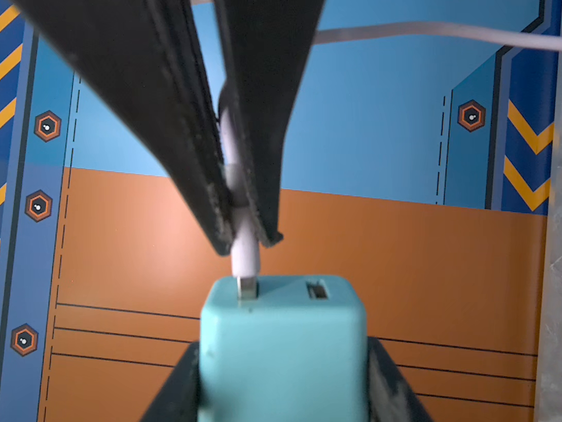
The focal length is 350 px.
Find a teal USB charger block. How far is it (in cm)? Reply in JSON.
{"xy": [284, 390], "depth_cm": 7.6}
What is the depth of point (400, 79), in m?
0.546
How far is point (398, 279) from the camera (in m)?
0.538
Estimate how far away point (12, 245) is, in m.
0.546
